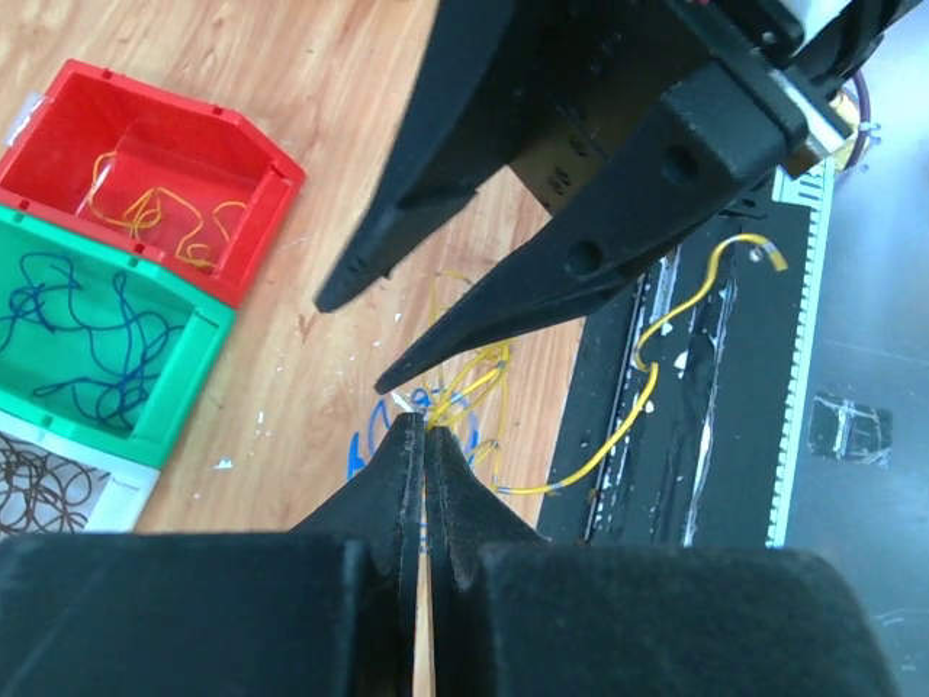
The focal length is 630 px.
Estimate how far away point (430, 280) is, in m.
0.484
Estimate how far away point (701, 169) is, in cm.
11.0
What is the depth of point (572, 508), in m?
0.445
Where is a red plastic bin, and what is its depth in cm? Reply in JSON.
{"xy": [174, 145], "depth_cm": 49.7}
